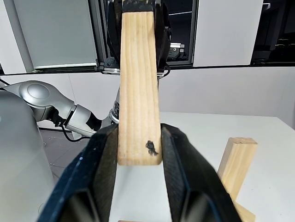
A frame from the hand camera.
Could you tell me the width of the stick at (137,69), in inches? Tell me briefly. Close to 1.2 in.
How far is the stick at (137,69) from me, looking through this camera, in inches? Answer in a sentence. Its depth is about 4.5 in.
